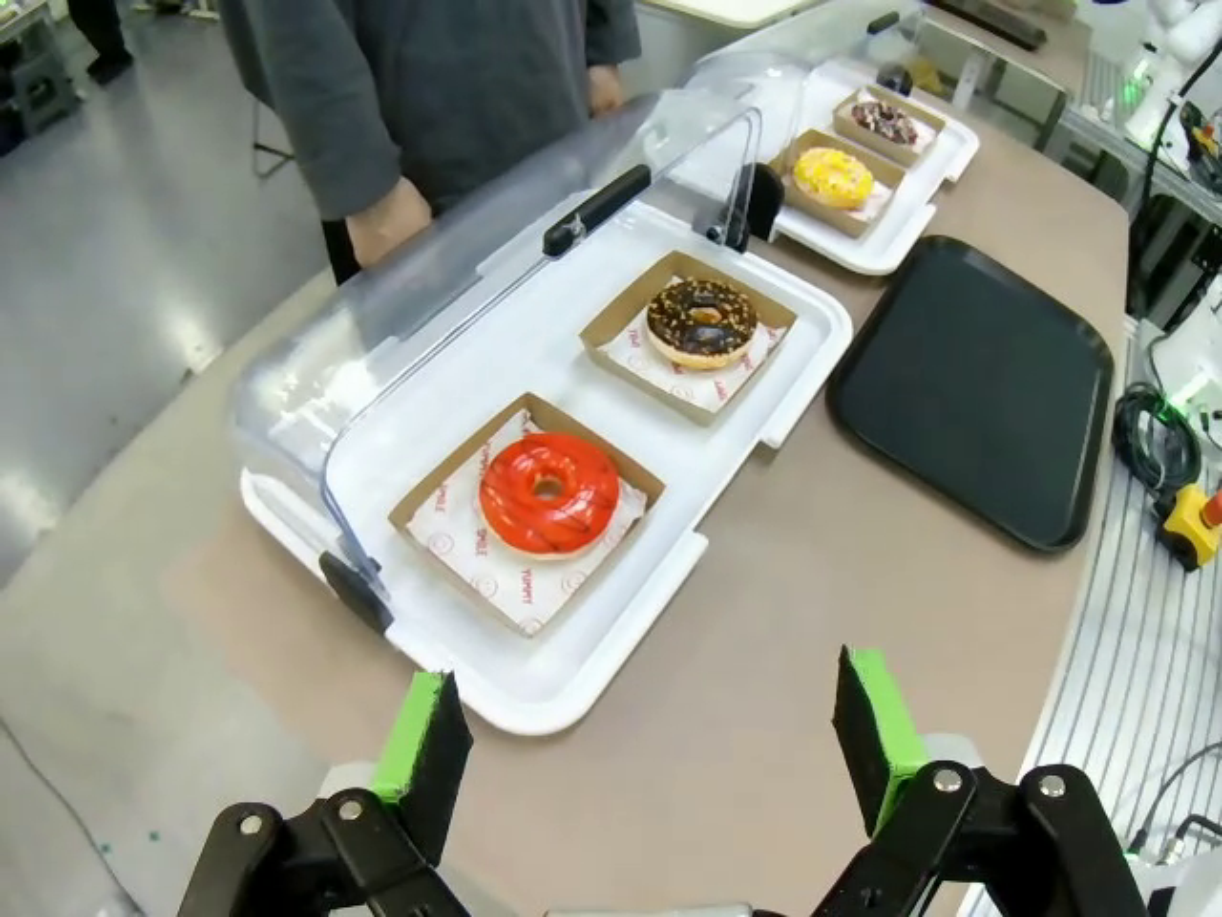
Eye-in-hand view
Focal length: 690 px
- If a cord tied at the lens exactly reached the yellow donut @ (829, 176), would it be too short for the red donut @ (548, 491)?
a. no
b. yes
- a.
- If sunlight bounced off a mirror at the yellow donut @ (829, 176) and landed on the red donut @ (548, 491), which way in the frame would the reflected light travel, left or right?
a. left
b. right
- a.
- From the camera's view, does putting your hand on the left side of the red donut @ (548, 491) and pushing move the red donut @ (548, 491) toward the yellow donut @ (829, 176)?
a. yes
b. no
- a.
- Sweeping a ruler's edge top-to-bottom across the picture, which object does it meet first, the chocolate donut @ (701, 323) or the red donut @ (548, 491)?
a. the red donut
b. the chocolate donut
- b.
